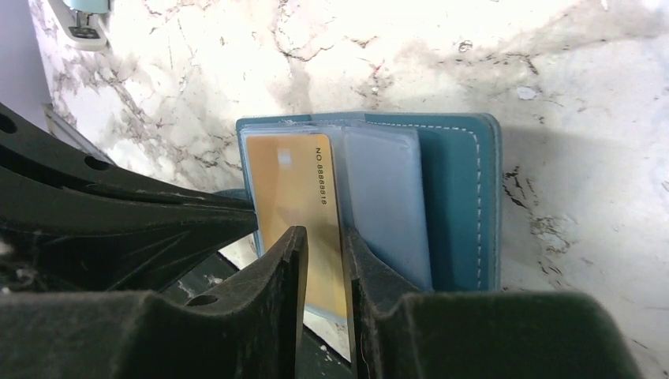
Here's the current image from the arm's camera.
How far forward along the gripper's axis does the gold credit card near (289,158) sit relative to the gripper's fingertips?
(A) 1.9 cm
(B) 3.1 cm
B

The gripper needs to line up with the gold credit card near (289,158); what side-to-side move does that take?
1.6 cm to the left.

